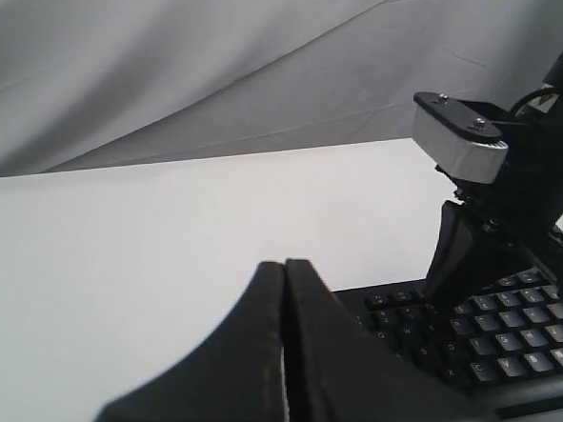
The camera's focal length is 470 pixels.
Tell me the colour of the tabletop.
The tabletop is white.

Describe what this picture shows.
A pale tabletop stands in front of a grey backdrop, with a dark pointed shape at the bottom edge, a black keyboard-like object at the lower right and a black mechanical device above it.

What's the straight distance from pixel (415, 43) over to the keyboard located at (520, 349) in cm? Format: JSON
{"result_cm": 80.0}

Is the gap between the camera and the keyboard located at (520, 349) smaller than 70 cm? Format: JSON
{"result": true}

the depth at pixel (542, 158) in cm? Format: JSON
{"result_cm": 24.5}

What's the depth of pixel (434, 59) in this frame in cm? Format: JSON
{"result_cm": 101.3}

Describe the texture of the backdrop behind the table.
Soft folds or wrinkles

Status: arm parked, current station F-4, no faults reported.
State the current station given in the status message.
The current station is F-4.

